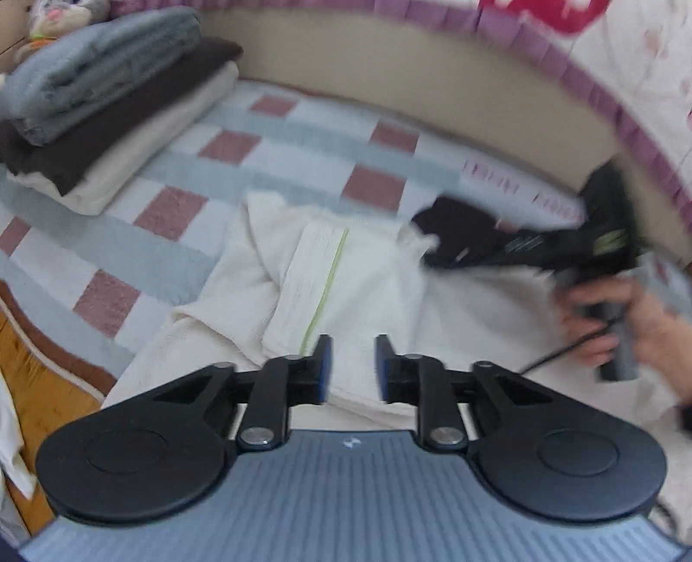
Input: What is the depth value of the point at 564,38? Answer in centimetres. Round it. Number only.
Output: 28
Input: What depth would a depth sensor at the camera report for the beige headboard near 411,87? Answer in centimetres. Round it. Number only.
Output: 44
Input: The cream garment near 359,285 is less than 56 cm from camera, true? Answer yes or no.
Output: yes
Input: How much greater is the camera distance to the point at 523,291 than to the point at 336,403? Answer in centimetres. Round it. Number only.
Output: 9
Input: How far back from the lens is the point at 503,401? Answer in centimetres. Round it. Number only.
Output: 7
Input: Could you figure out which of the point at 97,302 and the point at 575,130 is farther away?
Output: point at 575,130
